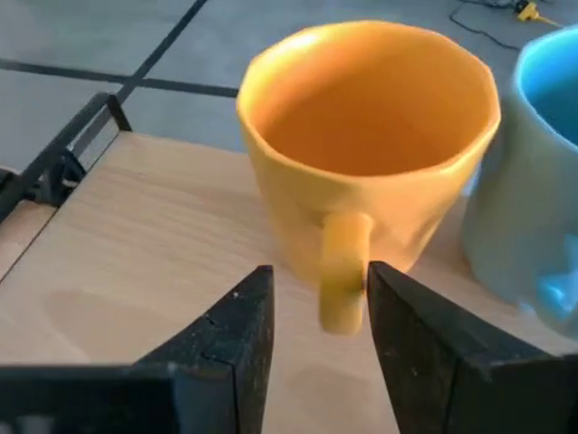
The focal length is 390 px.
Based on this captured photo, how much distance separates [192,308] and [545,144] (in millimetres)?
161

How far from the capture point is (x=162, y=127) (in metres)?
1.709

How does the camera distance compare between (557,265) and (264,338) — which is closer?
(264,338)

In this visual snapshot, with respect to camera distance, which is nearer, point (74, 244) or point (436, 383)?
point (436, 383)

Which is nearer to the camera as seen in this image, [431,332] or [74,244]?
[431,332]

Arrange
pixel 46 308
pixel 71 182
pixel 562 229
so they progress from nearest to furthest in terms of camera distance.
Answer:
pixel 562 229 < pixel 46 308 < pixel 71 182

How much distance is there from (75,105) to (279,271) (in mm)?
2005

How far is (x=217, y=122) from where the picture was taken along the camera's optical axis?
1698 millimetres

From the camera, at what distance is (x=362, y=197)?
118 mm

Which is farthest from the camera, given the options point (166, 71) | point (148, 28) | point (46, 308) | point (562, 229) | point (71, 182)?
point (148, 28)

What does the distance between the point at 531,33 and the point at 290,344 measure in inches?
98.54

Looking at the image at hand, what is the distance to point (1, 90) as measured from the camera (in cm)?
196.1

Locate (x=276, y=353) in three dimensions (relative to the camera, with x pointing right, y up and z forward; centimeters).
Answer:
(-0.6, -6.2, 17.9)

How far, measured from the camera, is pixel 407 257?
15.3cm

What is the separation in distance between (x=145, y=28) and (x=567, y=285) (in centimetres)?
252.5

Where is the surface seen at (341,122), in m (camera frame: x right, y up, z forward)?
(0.024, 0.043, 0.178)

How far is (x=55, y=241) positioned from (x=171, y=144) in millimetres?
95

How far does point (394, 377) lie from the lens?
0.300 ft

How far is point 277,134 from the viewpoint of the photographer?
16.6 centimetres

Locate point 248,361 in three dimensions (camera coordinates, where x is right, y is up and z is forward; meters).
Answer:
(-0.006, -0.023, 0.061)

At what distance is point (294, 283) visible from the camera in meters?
0.199

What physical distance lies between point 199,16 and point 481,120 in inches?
97.46

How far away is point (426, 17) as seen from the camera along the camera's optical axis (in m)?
2.164
